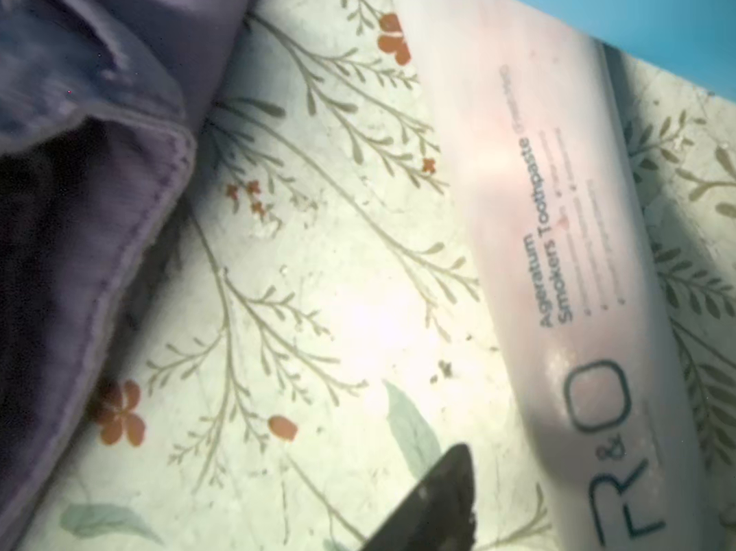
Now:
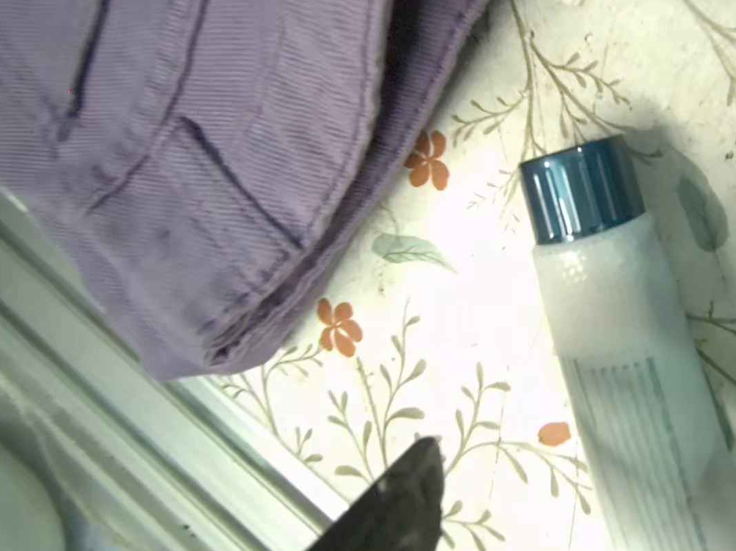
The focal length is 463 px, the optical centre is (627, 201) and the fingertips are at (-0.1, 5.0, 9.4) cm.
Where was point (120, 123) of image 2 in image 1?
out of view
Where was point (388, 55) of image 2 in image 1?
[21, 333]
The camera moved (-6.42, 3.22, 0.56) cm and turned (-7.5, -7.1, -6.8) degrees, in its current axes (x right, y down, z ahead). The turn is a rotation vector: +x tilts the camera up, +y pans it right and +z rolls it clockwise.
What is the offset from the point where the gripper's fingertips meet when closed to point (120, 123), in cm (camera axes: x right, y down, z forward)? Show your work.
Match in image 1: out of view, so can't triangulate
Depth ≈ 13.2 cm
Right of the camera = (x - centre x) * depth / focal length = (120 - 627) * 13.2 / 463 = -14.5 cm
Down from the camera = (y - centre y) * depth / focal length = (123 - 201) * 13.2 / 463 = -2.2 cm
From the fingertips = (right, down, depth) - fingertips = (-14.5, -2.2, 13.2) - (-0.1, 5.0, 9.4) = (-14.4, -7.2, 3.8) cm
Between the fingers? no
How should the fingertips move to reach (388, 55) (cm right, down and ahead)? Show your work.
Match in image 1: (21, 333)
Lens distortion: small
Corrected for the turn = (21, 333) rotated by (7.5, 7.1, 6.8) degrees = (157, 198)
Shift in x = 157 - 388 = -231 px
Pixels from centre = 157 - 627 = -470 px
Depth = (focal length * move right - pixels from centre * move ahead) / shift = (463 * (-6.42) - (-470) * 0.56) / (-231) = (-2972.46 - (-263.2)) / (-231) = -2709.26 / (-231) = 11.7 cm
Right of the camera ≈ -6.0 cm
Down from the camera ≈ -3.5 cm
From the fingertips = (right, down, depth) - fingertips = (-6.0, -3.5, 11.7) - (-0.1, 5.0, 9.4) = (-5.9, -8.5, 2.3) cm
Between the fingers? no
